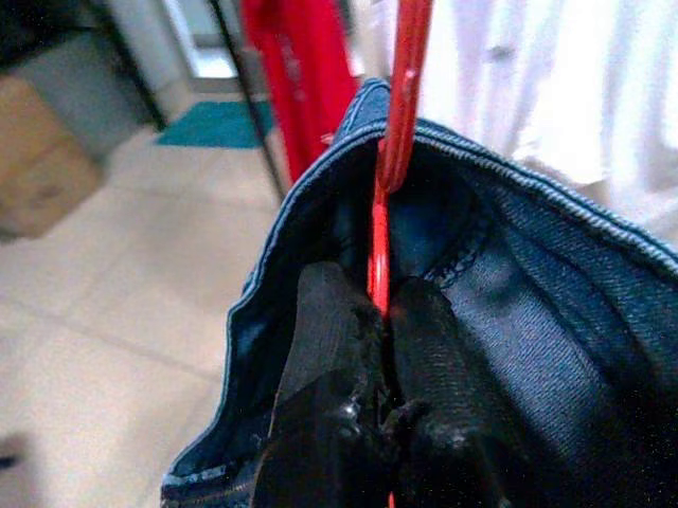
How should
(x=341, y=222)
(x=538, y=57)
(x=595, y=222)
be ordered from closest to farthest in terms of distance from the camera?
1. (x=595, y=222)
2. (x=341, y=222)
3. (x=538, y=57)

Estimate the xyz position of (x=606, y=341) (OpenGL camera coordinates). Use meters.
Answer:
(0.056, -0.019, -0.089)

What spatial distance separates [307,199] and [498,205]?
4.3 cm

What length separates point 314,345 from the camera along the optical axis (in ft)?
0.210

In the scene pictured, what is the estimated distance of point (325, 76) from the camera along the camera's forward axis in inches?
20.64

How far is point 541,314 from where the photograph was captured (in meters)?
0.100

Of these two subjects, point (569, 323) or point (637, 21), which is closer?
point (569, 323)

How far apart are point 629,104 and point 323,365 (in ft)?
1.942

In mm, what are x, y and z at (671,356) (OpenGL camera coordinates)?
(61, -19, -78)

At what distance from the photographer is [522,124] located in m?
0.525

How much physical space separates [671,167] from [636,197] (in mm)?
69

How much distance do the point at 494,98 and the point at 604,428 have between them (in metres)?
0.534

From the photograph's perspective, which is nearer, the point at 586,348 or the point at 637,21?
the point at 586,348

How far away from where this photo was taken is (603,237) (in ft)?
0.256

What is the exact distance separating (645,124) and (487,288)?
525mm

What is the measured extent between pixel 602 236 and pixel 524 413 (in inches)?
1.86

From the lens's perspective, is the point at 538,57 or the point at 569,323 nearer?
the point at 569,323

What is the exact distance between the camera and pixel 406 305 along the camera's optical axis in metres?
0.073

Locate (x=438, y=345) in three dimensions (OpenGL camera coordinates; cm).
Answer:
(1.5, -1.4, -6.4)

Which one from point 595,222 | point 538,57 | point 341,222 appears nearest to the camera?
point 595,222

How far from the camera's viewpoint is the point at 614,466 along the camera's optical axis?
90mm

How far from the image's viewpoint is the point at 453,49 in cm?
57.7

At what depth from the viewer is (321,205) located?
0.102 m
